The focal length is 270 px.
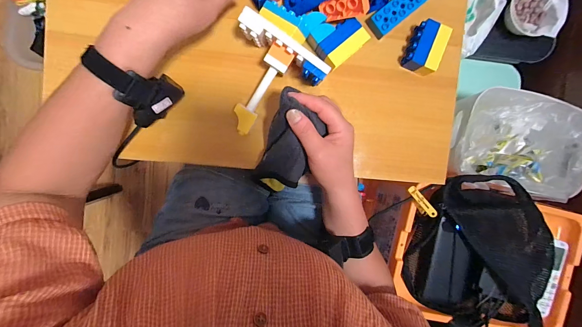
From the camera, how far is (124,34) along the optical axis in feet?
0.92

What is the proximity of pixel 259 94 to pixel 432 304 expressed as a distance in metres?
0.47

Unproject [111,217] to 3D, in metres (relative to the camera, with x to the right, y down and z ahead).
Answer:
(-0.588, 0.177, 0.901)

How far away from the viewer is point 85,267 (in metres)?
0.26

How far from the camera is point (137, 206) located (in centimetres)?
88.5

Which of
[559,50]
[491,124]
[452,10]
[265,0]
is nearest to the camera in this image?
[265,0]

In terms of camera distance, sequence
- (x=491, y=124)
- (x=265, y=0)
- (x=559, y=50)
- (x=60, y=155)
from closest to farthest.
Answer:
(x=60, y=155)
(x=265, y=0)
(x=491, y=124)
(x=559, y=50)

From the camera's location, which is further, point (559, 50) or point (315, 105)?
point (559, 50)

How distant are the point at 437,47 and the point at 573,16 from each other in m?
0.57

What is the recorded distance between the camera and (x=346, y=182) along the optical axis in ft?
1.14

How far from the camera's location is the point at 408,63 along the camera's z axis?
404mm

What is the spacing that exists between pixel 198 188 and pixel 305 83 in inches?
9.33

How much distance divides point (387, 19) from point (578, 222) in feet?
1.70

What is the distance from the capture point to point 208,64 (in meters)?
0.40

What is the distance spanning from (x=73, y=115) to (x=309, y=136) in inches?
9.84

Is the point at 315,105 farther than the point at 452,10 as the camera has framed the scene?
No

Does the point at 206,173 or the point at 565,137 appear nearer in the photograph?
the point at 206,173

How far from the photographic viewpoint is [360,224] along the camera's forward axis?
0.39 metres

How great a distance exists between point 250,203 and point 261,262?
0.17m

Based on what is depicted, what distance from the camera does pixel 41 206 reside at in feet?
0.86

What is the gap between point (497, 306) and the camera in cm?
46.9

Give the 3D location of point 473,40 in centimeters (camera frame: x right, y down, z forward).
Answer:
(37.9, -25.6, 57.0)

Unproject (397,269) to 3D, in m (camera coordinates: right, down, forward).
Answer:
(0.184, 0.184, 0.476)
